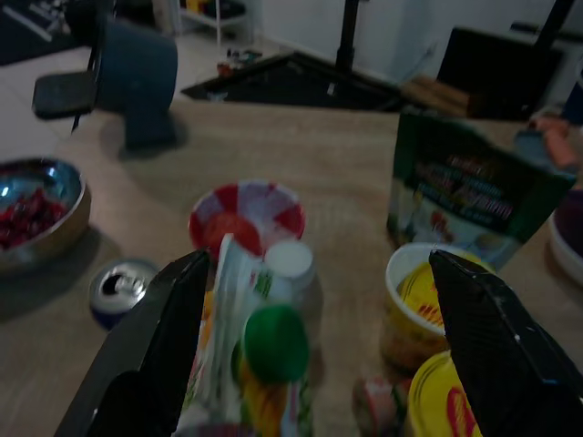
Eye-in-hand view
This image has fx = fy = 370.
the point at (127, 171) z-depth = 57.0 cm.
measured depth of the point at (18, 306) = 40.0 cm.
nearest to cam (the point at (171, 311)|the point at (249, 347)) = The point at (171, 311).
